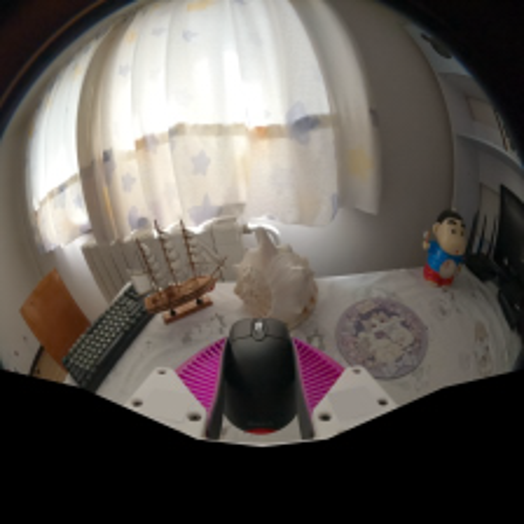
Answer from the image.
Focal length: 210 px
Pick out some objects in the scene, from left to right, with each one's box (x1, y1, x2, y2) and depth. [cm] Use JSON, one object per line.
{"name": "white radiator", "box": [82, 218, 281, 302], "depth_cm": 76.3}
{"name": "wooden model sailing ship", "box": [136, 220, 225, 323], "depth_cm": 42.5}
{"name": "white conch seashell", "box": [234, 229, 318, 330], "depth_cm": 38.7}
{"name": "round purple placemat", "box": [335, 297, 428, 379], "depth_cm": 34.2}

